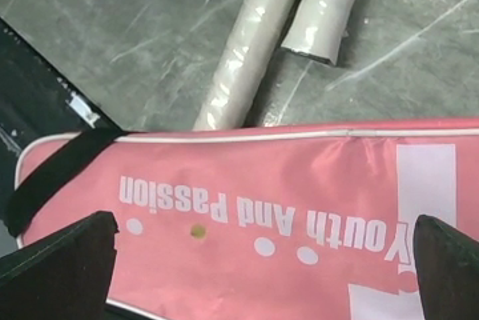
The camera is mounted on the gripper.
Which way should I slide the crop box to centre the white tube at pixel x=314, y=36, right or left? Answer: right
If the robot turns its camera a little to the left, does the white tube move toward the middle of the view? Answer: no
